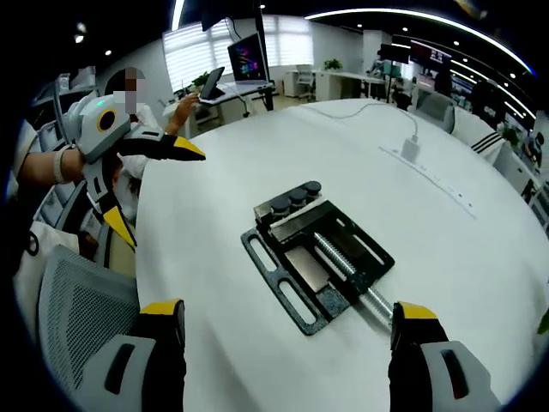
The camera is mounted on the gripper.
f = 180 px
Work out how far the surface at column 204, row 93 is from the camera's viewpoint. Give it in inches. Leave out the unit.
25.0
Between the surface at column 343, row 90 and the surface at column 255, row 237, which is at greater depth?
surface at column 343, row 90
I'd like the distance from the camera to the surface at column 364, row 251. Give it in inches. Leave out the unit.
7.1
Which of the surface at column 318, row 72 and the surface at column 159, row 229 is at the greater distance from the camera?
surface at column 318, row 72
